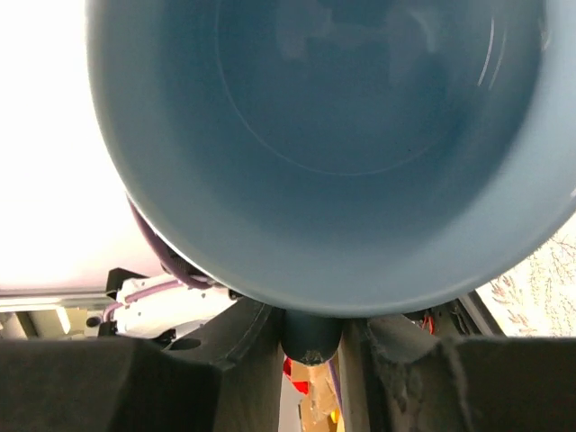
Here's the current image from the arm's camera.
Query: How far from the camera would you say point (300, 230) is? Roughly is fine. Answer in a sentence.
Result: Point (300, 230) is at a depth of 4 in.
Query: How far from the camera would you say point (359, 109) is? Roughly is fine. Answer in a sentence.
Result: Point (359, 109) is at a depth of 5 in.
Query: How far from the camera would you say point (339, 239) is? Roughly is fine. Answer in a sentence.
Result: Point (339, 239) is at a depth of 4 in.
Query: How far from the camera would you say point (255, 179) is? Roughly is fine. Answer in a sentence.
Result: Point (255, 179) is at a depth of 4 in.
Query: How far from the camera would you say point (197, 239) is? Roughly is fine. Answer in a sentence.
Result: Point (197, 239) is at a depth of 3 in.
Query: How far from the camera would you say point (349, 112) is? Roughly is fine. Answer in a sentence.
Result: Point (349, 112) is at a depth of 5 in.
Query: How much distance lies between point (197, 239) and point (300, 230), point to point? Roughly is fine. Answer in a sentence.
Result: From point (197, 239) to point (300, 230) it is 1 in.
Query: What's the range from the camera to point (215, 251)? Roughly is fine. Answer in a sentence.
Result: The depth at point (215, 251) is 3 in.
